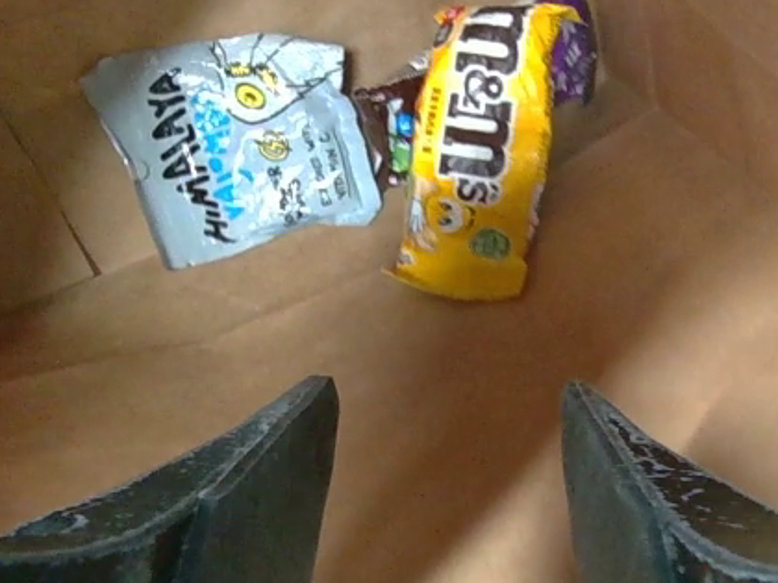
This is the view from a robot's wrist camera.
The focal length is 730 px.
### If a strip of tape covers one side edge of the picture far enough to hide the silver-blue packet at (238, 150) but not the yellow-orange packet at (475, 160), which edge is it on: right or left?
Left.

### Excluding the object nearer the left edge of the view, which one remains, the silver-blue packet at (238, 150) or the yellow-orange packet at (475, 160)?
The yellow-orange packet.

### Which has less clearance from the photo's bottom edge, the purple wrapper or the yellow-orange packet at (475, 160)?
The yellow-orange packet.

